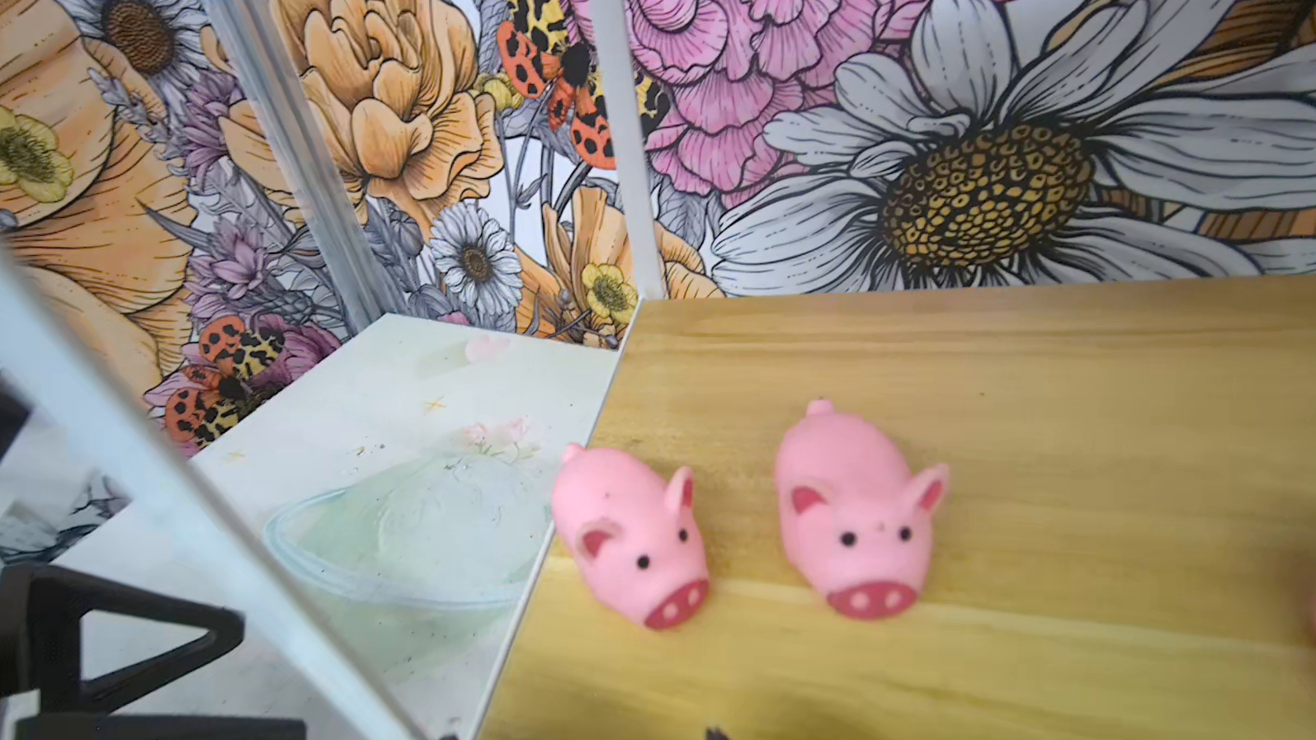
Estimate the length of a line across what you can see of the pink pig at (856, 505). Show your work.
Physical size ≈ 3.6 cm
Opposite edges: (813, 585), (892, 443)
Size in the image = √((892 - 813)² + (585 - 443)²) = 162 px
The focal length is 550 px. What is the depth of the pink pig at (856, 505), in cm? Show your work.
Distance from the camera = focal length · physical size / size in the image = 550 · 3.6 / 162 = 12.2 cm
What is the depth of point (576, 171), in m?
0.48
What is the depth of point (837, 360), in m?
0.19
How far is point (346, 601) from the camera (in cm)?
37.6
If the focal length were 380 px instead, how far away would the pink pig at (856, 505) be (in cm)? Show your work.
Distance from the camera = focal length · physical size / size in the image = 380 · 3.6 / 162 = 8.4 cm
